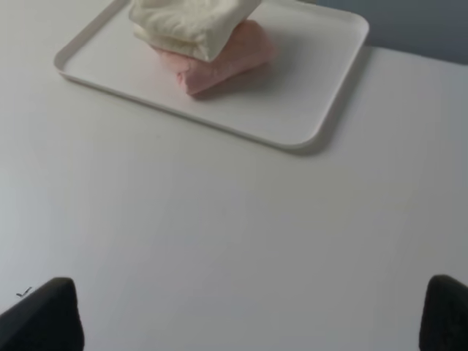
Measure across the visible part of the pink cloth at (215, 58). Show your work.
Physical size ≈ 12.2 cm
Opposite edges: (174, 72), (270, 41)
Size in pixels = √((270 − 174)² + (72 − 41)²) = 101 px
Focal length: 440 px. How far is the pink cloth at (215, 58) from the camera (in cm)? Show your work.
Distance from the camera = focal length × physical size / size in pixels = 440 × 12.2 / 101 = 53.1 cm
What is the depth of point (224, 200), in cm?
44.8
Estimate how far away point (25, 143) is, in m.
0.499
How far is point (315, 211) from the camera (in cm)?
43.7
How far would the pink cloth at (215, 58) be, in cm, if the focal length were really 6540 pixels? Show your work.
Distance from the camera = focal length × physical size / size in pixels = 6540 × 12.2 / 101 = 790.0 cm
